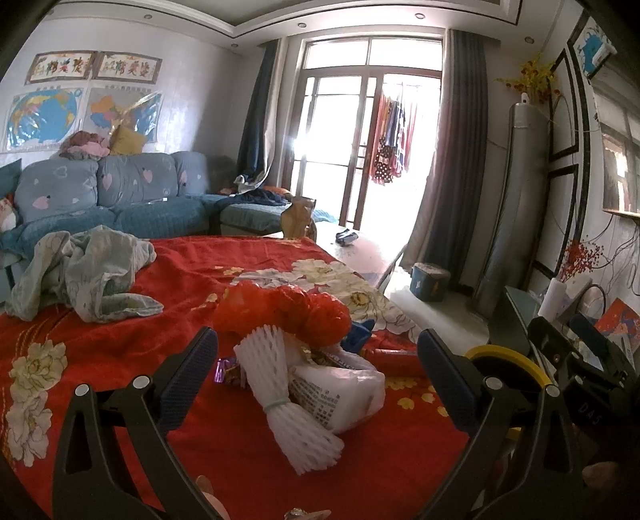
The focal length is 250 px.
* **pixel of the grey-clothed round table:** not in the image
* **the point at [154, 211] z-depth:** 1.63 m
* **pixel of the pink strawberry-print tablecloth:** not in this picture
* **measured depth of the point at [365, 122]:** 2.31 m
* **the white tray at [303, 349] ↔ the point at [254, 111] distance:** not found
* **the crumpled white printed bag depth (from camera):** 0.19 m
